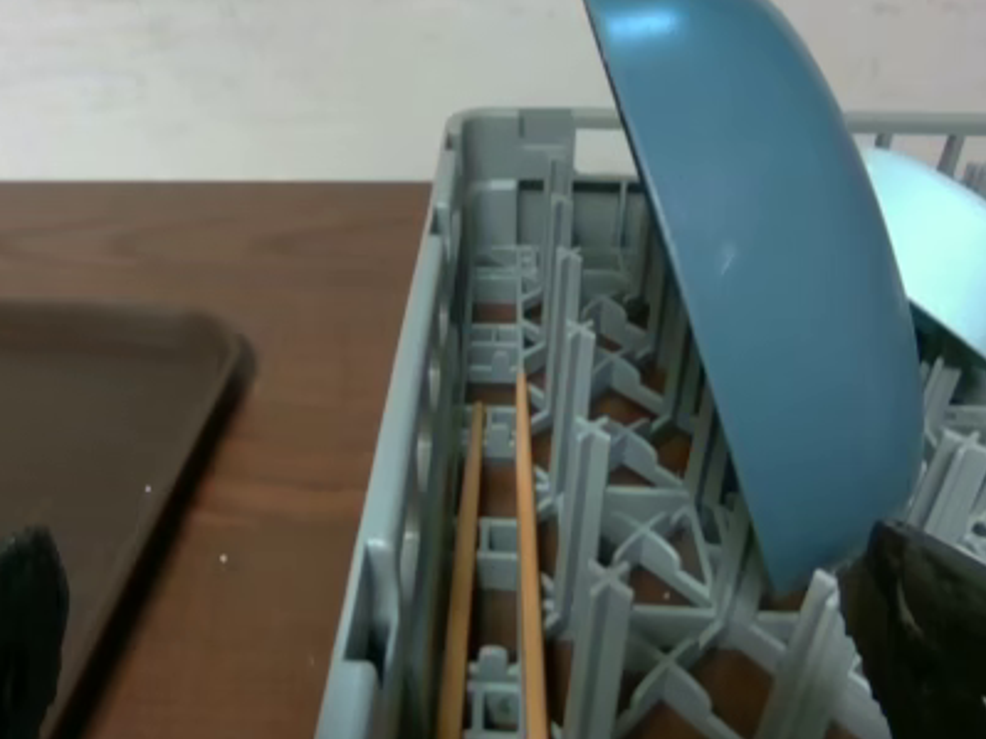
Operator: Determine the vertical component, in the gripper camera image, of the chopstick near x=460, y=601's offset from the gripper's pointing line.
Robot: Nudge it 5.2 inches down.
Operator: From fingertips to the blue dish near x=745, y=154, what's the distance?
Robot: Approximately 4.8 inches.
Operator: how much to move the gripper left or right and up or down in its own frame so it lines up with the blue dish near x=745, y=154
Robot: The alignment correction needed for the blue dish near x=745, y=154 in the gripper's own frame is 2.5 inches to the right and 1.1 inches up.
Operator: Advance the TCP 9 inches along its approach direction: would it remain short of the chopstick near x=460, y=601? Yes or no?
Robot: No
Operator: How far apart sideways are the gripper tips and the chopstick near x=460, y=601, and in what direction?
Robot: 0.2 inches to the right to line up with the chopstick near x=460, y=601.
